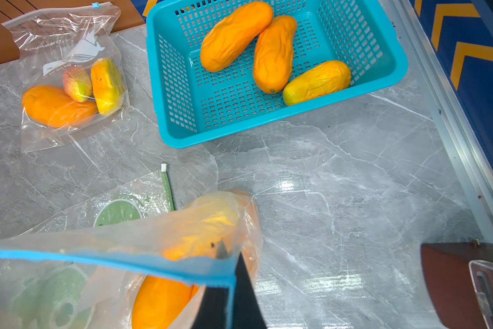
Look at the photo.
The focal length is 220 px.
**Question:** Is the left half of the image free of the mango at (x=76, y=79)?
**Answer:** no

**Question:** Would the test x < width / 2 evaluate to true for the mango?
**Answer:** yes

